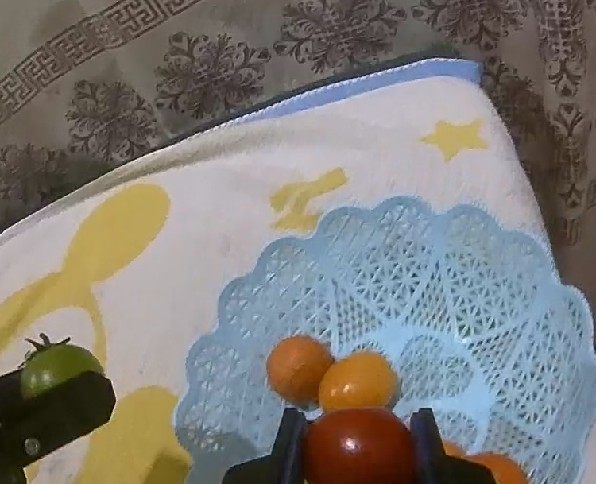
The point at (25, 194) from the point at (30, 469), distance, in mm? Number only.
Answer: 468
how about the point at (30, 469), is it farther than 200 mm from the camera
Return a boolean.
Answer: true
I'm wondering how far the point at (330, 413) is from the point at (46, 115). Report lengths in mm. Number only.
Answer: 609
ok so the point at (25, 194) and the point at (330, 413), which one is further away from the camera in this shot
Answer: point at (25, 194)
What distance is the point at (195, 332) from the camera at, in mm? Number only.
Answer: 359
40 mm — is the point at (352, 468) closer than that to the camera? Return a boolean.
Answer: false
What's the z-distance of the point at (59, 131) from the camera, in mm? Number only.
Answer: 591
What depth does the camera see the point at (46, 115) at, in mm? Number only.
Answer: 570
